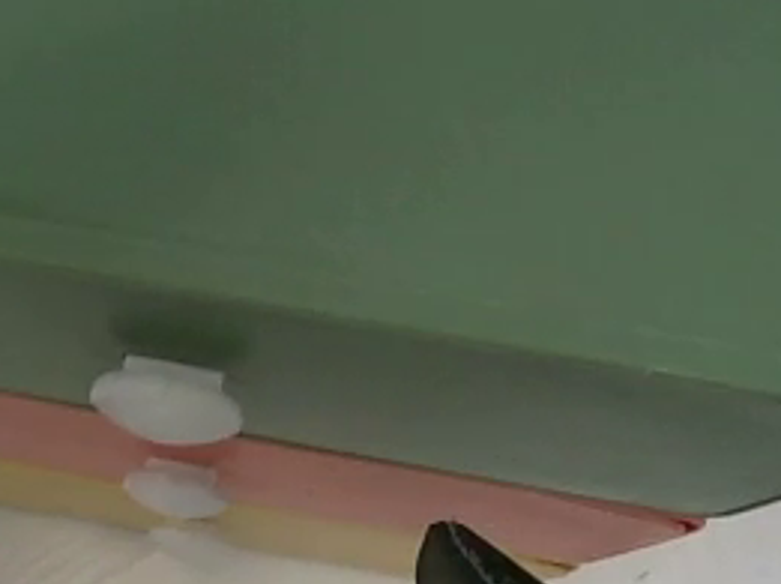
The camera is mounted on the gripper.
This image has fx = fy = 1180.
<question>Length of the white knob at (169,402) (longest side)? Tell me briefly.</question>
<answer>I'd guess 2 cm.</answer>
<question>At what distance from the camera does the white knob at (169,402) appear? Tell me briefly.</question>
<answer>I'd say 16 cm.</answer>
